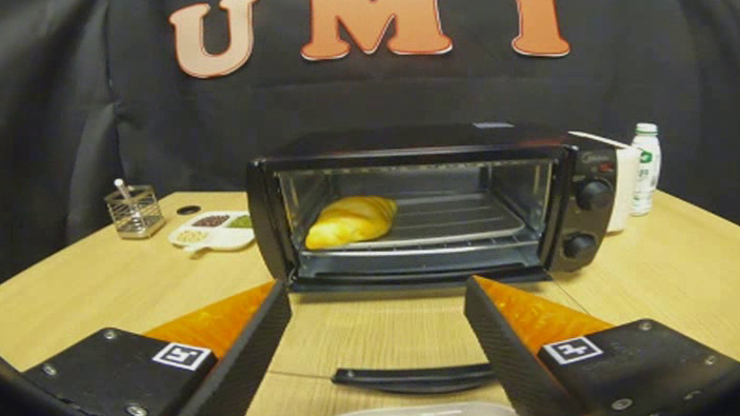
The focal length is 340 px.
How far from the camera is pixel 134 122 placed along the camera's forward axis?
1.01 metres

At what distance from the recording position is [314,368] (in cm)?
27.3

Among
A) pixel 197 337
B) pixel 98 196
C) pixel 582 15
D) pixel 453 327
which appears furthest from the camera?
pixel 98 196

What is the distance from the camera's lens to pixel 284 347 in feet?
0.99

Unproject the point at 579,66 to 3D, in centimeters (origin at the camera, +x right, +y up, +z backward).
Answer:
(60.2, 44.0, -76.9)

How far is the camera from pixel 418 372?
0.24 metres

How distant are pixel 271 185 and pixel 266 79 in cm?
74.5

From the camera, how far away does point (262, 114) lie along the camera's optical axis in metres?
0.96

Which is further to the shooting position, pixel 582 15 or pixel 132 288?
pixel 582 15

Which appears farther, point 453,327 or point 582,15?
point 582,15

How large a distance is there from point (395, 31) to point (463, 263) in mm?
763

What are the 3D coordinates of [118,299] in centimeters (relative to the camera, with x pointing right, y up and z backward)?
(-34.2, -15.8, -36.4)

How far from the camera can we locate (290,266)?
363mm

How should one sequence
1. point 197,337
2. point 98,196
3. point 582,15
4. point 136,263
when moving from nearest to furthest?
point 197,337
point 136,263
point 582,15
point 98,196

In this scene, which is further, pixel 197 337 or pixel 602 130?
pixel 602 130

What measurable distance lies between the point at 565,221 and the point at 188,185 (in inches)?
45.75

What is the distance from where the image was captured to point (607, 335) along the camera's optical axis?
0.08 m

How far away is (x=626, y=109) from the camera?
0.78 m

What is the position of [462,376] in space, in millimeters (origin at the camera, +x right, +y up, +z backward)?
(70, -153, -232)

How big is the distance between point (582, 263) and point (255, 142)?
946 mm

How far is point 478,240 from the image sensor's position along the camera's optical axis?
35.9 cm

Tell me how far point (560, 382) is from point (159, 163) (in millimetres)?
1305

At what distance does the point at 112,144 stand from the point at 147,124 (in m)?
0.18
